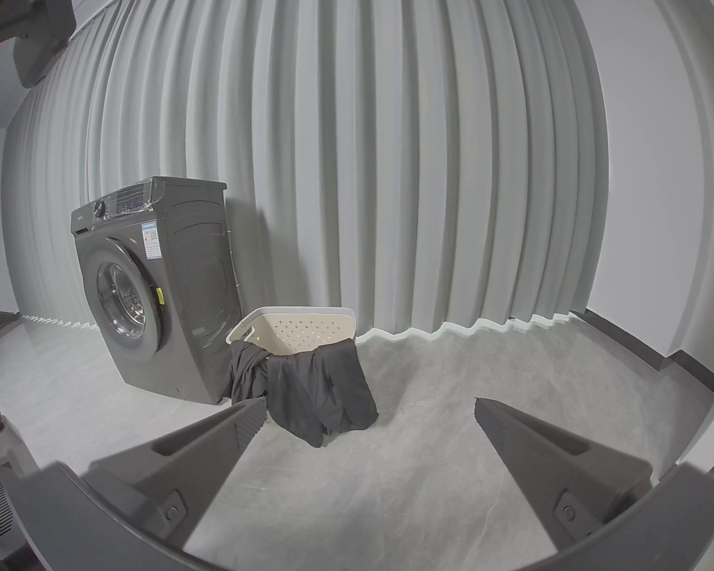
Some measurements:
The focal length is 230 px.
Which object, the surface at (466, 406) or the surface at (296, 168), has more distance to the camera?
the surface at (296, 168)
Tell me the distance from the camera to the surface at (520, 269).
1143mm
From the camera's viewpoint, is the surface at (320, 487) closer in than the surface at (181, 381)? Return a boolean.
true
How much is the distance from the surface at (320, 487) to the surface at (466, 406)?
578mm
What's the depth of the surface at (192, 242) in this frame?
682mm
